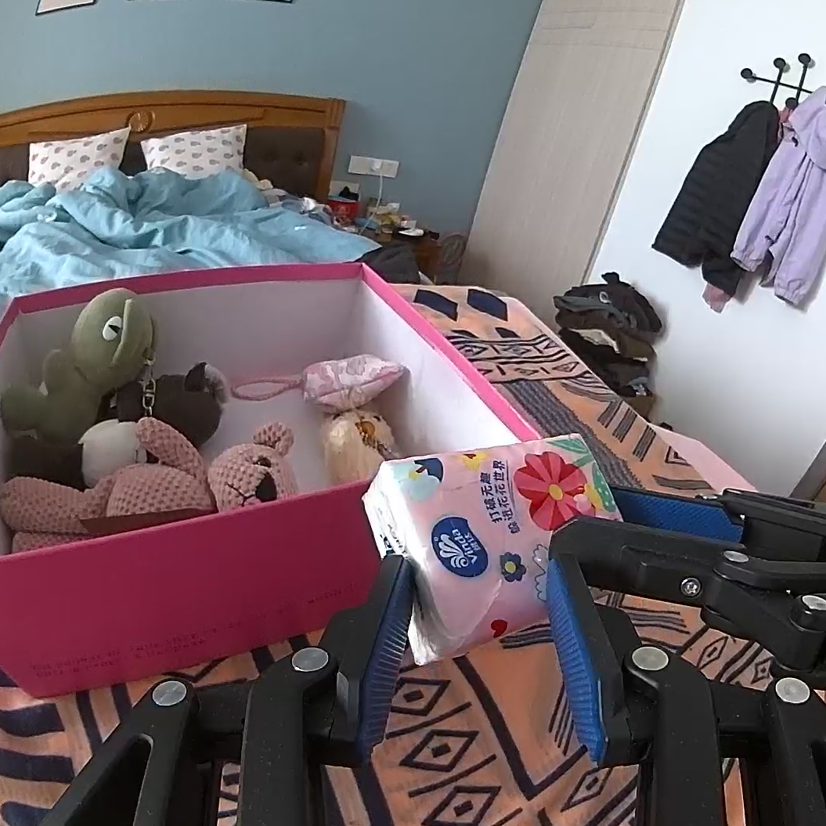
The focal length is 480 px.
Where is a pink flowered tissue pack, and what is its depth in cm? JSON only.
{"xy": [488, 529], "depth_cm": 12.7}
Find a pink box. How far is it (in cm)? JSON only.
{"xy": [182, 584], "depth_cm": 15.5}
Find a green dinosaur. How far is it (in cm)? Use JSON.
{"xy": [103, 349], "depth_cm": 22.0}
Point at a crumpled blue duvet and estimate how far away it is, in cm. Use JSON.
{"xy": [127, 232], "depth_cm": 83.4}
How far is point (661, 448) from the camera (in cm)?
48.9
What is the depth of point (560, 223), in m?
1.943
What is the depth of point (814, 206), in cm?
103.6
